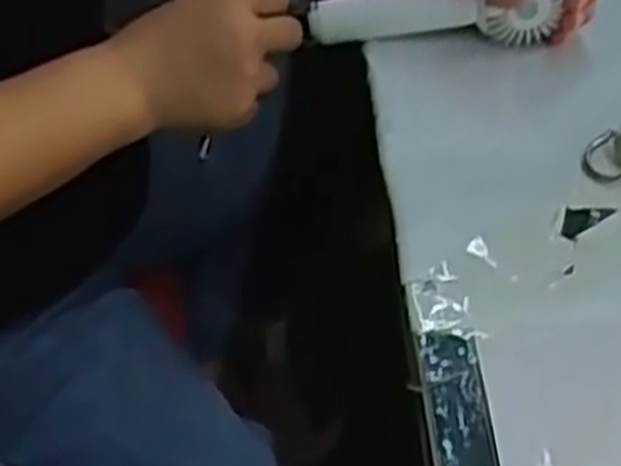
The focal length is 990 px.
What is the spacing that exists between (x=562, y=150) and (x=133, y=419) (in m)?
0.30

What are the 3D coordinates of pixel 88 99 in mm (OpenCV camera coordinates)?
(-109, -65, 497)

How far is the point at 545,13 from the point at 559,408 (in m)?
0.26

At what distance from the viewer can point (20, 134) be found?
468mm

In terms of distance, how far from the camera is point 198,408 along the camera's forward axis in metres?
0.63

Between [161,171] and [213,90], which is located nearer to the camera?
[213,90]

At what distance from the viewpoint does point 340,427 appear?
0.99m

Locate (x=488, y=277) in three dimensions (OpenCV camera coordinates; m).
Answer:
(0.081, 0.020, 0.453)

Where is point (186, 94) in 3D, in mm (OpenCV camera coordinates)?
(-64, -71, 524)

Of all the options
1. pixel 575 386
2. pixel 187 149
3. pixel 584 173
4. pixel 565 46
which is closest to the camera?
pixel 575 386

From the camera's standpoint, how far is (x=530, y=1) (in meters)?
0.56

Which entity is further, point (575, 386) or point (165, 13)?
point (165, 13)

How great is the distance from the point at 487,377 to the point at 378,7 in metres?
0.26

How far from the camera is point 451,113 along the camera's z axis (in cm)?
52.8

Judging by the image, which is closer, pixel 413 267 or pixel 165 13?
pixel 413 267

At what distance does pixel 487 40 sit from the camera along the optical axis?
585 millimetres

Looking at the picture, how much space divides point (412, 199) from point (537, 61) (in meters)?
0.15

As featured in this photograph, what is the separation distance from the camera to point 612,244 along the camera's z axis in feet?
1.57

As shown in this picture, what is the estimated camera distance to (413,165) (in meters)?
0.49

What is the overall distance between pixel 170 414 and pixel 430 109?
25.4cm

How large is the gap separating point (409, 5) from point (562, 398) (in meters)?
0.27

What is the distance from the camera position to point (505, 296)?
44.7 cm

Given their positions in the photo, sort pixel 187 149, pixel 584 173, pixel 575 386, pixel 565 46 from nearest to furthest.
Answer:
1. pixel 575 386
2. pixel 584 173
3. pixel 565 46
4. pixel 187 149
